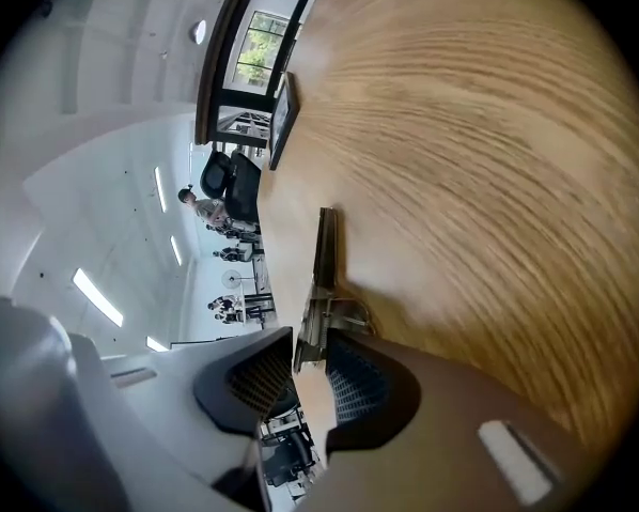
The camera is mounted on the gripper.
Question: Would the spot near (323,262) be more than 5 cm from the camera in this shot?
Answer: yes

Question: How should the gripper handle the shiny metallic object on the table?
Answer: Close the pads evenly on its sides and lift slowly, since its smooth surface could slip.

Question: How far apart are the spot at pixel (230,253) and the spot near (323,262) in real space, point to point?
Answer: 519.3 cm

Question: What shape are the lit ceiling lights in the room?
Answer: Long, narrow strips

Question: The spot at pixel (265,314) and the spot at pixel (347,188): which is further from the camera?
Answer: the spot at pixel (265,314)

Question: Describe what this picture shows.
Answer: A sideways fisheye view shows a gripper with dark textured pads around a shiny metallic object on a wood-grain table, with people, chairs and a window in the room behind.

